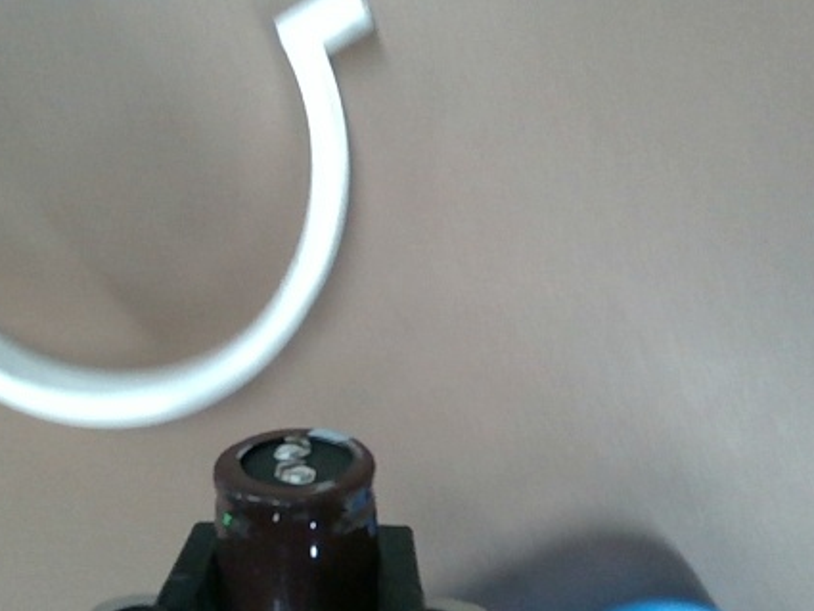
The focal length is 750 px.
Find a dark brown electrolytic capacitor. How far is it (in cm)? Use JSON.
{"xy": [295, 500], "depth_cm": 12.4}
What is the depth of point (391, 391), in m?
0.258
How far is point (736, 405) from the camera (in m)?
0.247
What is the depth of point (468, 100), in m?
0.234
